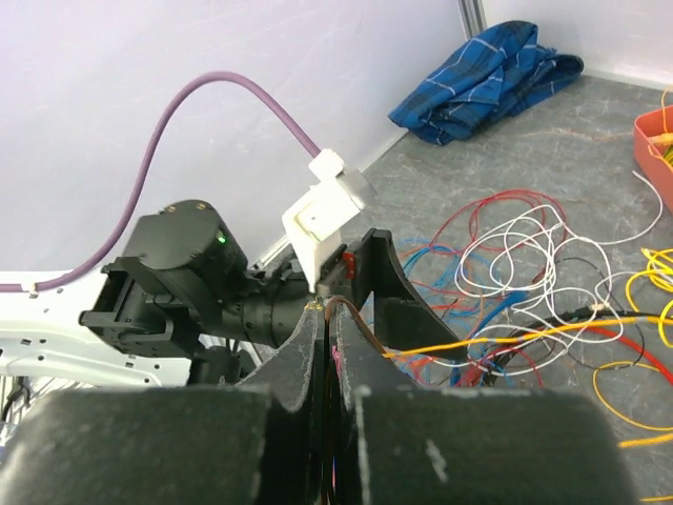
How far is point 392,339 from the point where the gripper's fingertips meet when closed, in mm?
212

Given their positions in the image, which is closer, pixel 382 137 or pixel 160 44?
pixel 160 44

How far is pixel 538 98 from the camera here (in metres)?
0.675

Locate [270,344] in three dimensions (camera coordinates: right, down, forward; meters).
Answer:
(-0.047, 0.067, 0.302)

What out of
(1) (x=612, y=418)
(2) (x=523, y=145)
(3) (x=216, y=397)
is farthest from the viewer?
(2) (x=523, y=145)

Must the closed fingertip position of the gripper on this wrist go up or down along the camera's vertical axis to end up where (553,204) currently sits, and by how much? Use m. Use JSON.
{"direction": "up", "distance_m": 0.088}

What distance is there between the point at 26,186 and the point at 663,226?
84.8 centimetres

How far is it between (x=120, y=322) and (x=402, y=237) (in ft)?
1.471

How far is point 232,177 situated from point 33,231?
0.322 meters

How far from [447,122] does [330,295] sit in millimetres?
542

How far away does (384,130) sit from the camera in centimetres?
83.5

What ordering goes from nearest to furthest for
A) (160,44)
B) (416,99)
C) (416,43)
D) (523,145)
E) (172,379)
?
(172,379) < (160,44) < (523,145) < (416,99) < (416,43)

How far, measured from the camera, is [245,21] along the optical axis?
0.626 m

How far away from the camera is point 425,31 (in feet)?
2.561

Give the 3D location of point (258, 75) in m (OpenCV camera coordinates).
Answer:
(-0.126, -0.294, 0.676)

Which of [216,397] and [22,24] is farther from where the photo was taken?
[22,24]

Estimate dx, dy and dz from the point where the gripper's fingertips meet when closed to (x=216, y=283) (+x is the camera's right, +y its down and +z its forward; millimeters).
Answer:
(-78, 0, 128)

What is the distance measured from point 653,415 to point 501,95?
48.6 centimetres

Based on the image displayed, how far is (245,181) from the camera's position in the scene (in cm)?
76.2

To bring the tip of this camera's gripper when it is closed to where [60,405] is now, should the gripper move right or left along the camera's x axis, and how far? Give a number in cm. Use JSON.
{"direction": "left", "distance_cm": 2.1}

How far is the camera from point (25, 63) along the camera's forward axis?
524mm

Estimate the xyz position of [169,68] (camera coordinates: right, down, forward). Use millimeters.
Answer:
(-246, -275, 609)

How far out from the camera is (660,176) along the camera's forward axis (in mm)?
481

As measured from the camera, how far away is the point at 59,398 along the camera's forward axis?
34 mm

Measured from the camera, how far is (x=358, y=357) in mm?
93

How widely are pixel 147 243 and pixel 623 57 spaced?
2.405ft

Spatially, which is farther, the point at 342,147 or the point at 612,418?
the point at 342,147
